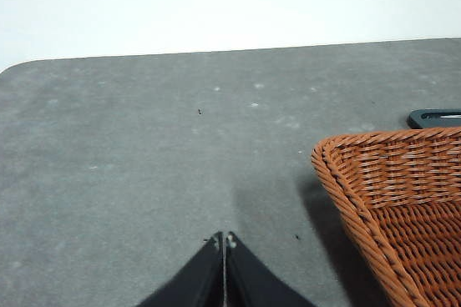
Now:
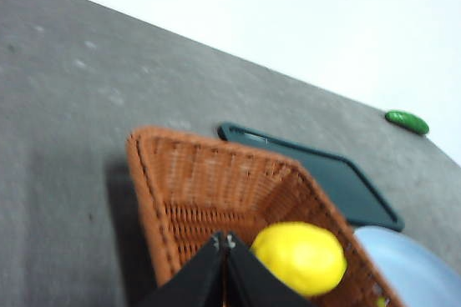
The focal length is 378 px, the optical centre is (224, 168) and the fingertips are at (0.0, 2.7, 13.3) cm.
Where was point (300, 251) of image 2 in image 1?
out of view
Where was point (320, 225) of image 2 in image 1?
out of view
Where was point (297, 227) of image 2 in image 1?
out of view
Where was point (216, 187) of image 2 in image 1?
[424, 181]
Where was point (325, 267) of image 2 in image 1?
out of view
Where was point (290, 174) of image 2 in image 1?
out of view
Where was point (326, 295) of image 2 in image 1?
out of view
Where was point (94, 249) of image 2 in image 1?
[310, 267]
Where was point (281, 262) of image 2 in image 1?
out of view
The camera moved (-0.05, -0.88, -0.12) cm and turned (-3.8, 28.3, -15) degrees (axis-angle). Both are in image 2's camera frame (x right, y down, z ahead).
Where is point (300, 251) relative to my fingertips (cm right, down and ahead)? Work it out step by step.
Match in image 1: out of view, so can't triangulate
Depth ≈ 27.9 cm
Right of the camera = (x - centre x) * depth / focal length = (300 - 224) * 27.9 / 378 = 5.6 cm
Down from the camera = (y - centre y) * depth / focal length = (251 - 168) * 27.9 / 378 = 6.1 cm
From the fingertips = (right, down, depth) - fingertips = (5.6, 6.1, 27.9) - (0.0, 2.7, 13.3) = (5.6, 3.4, 14.6) cm
Between the fingers? no
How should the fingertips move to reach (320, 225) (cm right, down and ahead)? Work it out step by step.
Match in image 1: out of view, so can't triangulate
Depth ≈ 35.7 cm
Right of the camera = (x - centre x) * depth / focal length = (320 - 224) * 35.7 / 378 = 9.1 cm
Down from the camera = (y - centre y) * depth / focal length = (225 - 168) * 35.7 / 378 = 5.4 cm
From the fingertips = (right, down, depth) - fingertips = (9.1, 5.4, 35.7) - (0.0, 2.7, 13.3) = (9.1, 2.7, 22.4) cm
Between the fingers? no
